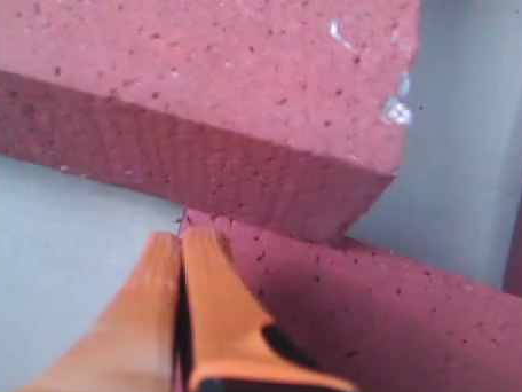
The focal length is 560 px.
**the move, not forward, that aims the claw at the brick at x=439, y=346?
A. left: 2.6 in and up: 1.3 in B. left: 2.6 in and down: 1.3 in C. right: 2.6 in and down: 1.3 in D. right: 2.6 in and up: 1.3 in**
C

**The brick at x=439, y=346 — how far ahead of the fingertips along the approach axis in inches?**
0.6 in

